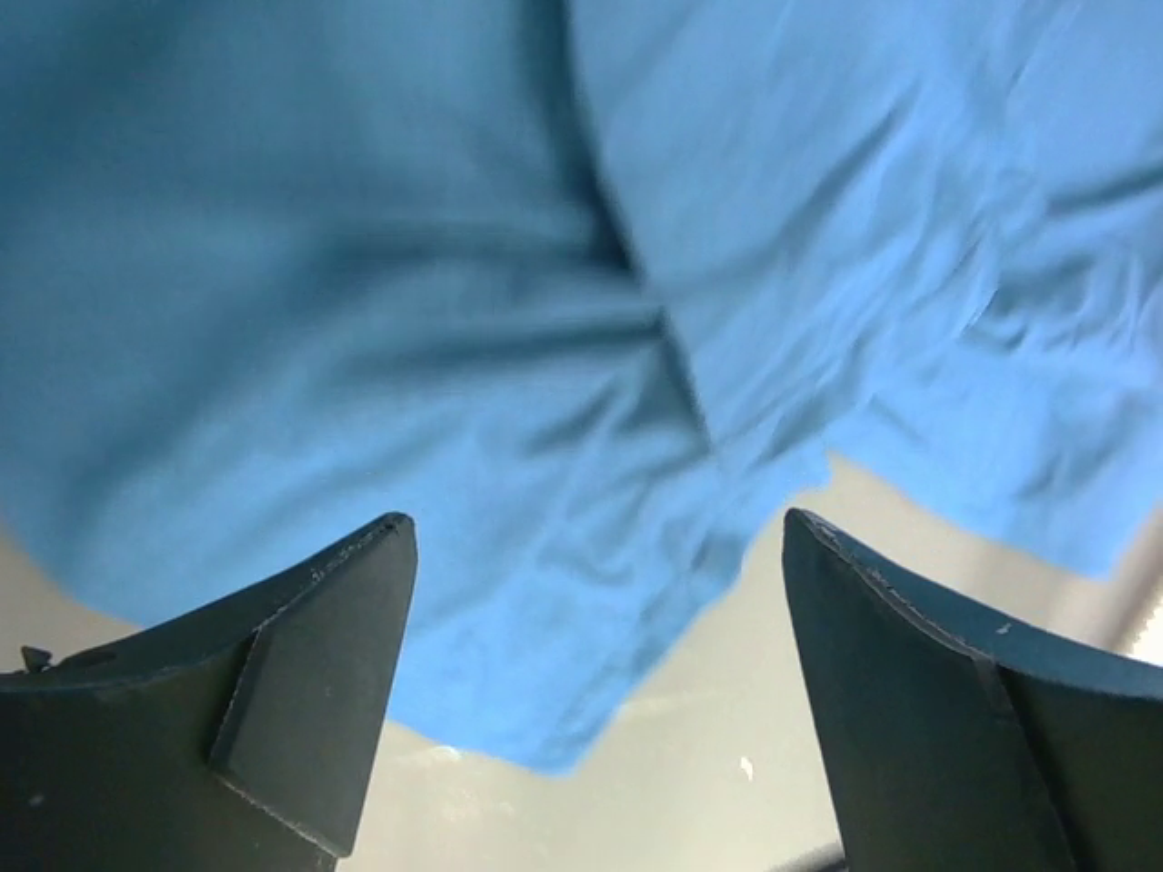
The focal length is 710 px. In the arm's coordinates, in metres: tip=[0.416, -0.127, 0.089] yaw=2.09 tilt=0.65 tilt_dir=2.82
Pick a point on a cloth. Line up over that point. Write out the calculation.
Cloth: at (349, 262)
Going straight down, the gripper lands at: (474, 409)
Offset right in the picture ≈ -0.029 m
Offset up in the picture ≈ 0.046 m
Picture right, in the arm's axes = (cos(yaw), sin(yaw)) = (cos(2.09), sin(2.09)) = (-0.496, 0.868)
Picture up, in the arm's axes = (-sin(yaw), cos(yaw)) = (-0.868, -0.496)
Move = offset right × picture right + offset up × picture up = -0.029 × (-0.496, 0.868) + 0.046 × (-0.868, -0.496) = (-0.026, -0.048) m
Goal = tip + move = (0.416, -0.127) + (-0.026, -0.048) = (0.390, -0.175) m
Length of the move = √((-0.026)² + (-0.048)²) = 0.055 m
Lined up before the move (within 0.02 m)? 0.055 ≥ 0.02, so no
